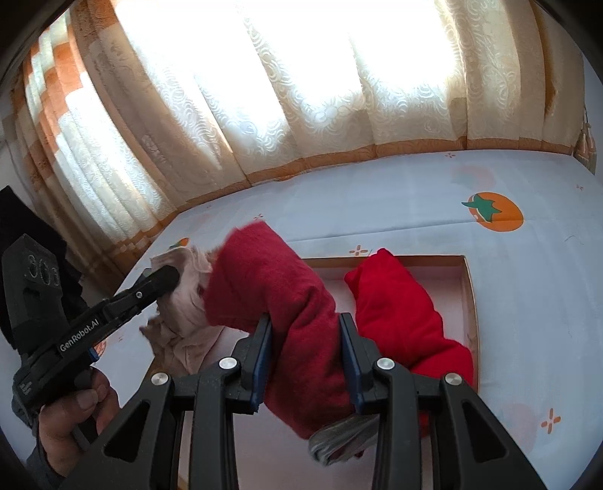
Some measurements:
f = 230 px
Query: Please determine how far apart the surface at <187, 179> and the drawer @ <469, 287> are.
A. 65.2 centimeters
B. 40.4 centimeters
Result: A
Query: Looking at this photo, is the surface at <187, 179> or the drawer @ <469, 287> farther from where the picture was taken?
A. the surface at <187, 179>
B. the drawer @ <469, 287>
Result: A
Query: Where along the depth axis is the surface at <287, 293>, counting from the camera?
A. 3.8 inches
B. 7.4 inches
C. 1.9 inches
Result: A
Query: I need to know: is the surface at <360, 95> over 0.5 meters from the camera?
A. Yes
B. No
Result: B
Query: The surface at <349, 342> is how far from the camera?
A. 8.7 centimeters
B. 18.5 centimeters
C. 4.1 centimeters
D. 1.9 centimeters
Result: A
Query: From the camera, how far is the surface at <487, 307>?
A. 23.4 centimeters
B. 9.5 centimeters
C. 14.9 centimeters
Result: C
